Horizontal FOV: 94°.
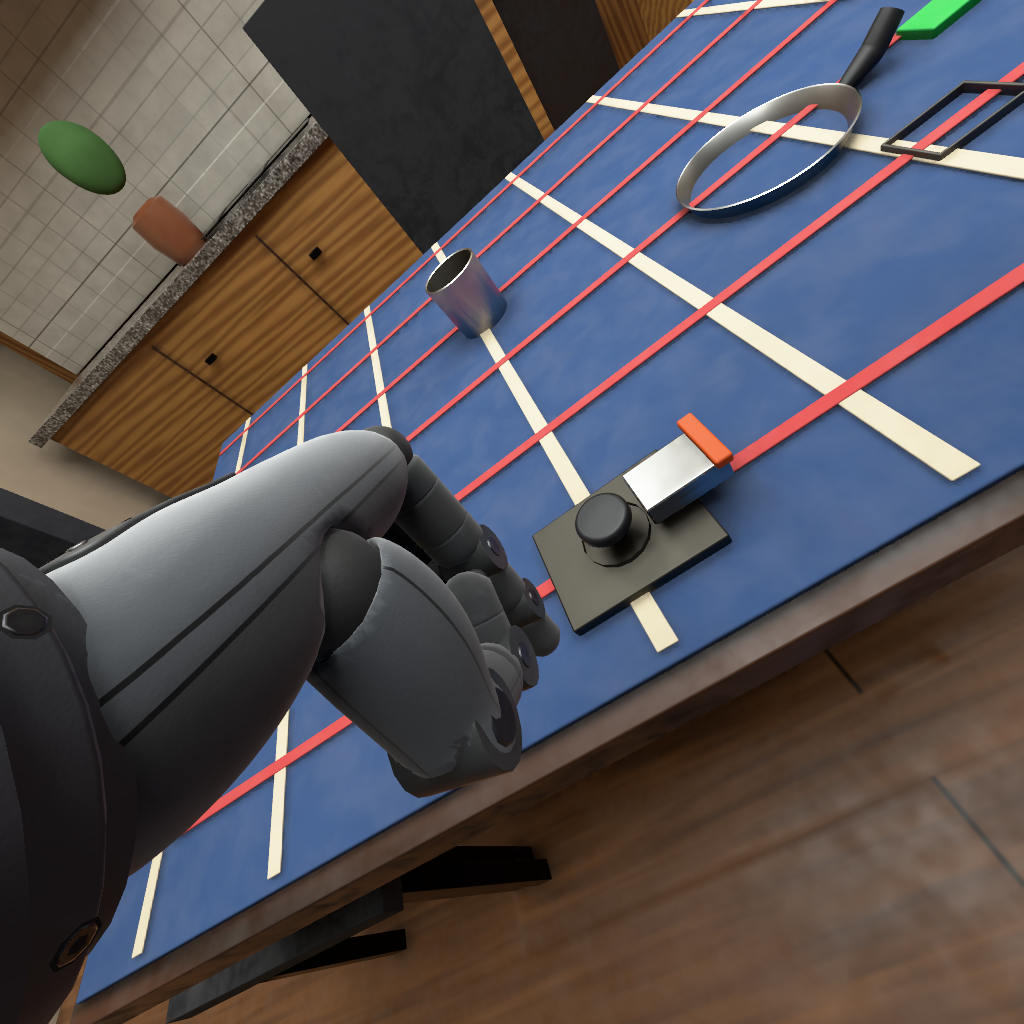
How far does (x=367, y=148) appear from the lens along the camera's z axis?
46.69 inches

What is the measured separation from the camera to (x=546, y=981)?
88.2cm

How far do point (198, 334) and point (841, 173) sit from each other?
2.844 metres

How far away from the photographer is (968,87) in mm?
389

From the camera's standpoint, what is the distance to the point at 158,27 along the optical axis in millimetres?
2146

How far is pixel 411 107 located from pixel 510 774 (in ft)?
4.763

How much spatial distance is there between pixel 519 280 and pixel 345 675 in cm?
69.5

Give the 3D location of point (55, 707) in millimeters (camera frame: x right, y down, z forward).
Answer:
(-42, 18, 43)

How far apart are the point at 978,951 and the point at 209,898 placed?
3.110ft

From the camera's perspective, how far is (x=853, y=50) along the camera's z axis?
19.87 inches

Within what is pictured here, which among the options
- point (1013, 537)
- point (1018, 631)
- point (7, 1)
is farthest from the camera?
point (7, 1)

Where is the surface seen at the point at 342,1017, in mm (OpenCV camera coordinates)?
(-379, 1129, 1060)

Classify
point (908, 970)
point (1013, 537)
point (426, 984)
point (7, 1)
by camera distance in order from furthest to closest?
point (7, 1), point (426, 984), point (908, 970), point (1013, 537)

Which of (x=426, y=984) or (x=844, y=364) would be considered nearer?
(x=844, y=364)

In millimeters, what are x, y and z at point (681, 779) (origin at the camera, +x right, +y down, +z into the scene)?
(328, 518, 919)

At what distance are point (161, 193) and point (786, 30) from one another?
3.121 m

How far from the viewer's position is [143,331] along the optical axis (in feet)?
7.627

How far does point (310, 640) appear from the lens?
7.2cm

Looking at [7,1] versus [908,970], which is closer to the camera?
[908,970]

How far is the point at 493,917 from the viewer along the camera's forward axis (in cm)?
98.7

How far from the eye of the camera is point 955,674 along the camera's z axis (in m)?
0.776

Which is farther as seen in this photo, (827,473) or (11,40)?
(11,40)

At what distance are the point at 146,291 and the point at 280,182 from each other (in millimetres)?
1335
